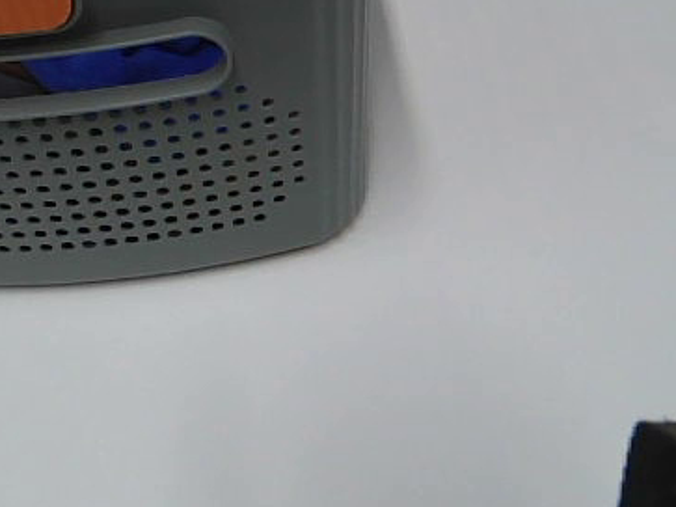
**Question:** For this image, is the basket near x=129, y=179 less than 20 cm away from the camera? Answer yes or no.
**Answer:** No

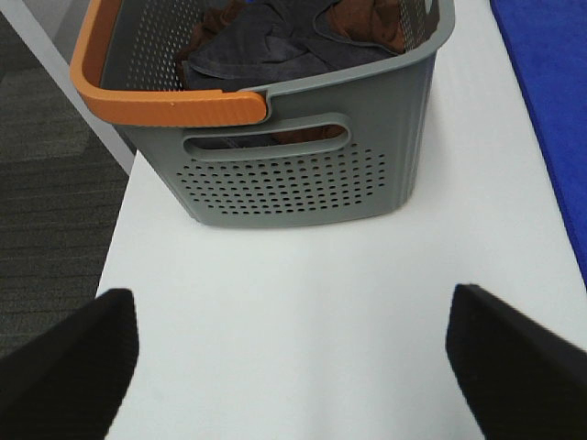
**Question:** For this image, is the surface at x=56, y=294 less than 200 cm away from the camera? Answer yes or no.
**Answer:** Yes

